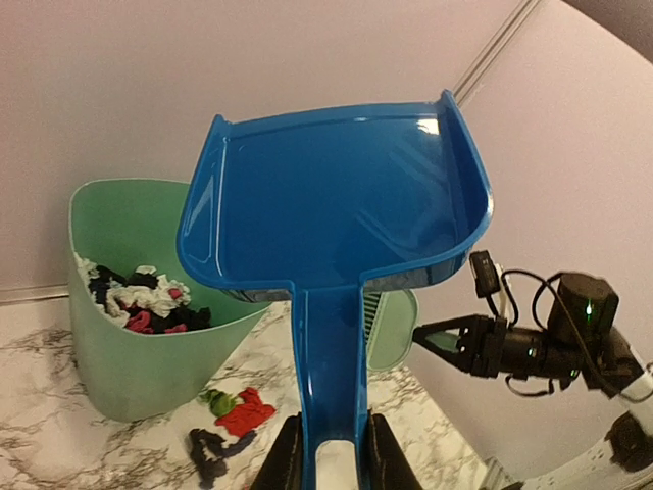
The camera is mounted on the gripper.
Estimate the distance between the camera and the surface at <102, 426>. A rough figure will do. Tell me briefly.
Somewhere near 350mm.
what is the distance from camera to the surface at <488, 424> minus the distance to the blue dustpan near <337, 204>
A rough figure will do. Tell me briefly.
By about 588mm.
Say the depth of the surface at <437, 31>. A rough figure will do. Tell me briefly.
The camera is 552mm from the surface at <437, 31>.
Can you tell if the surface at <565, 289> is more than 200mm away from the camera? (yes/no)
yes
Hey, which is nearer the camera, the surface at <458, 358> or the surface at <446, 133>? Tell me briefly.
The surface at <446, 133> is closest.
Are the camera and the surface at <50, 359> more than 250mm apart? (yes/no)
yes
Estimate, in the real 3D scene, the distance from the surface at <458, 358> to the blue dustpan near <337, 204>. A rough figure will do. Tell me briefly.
Estimated: 288mm.
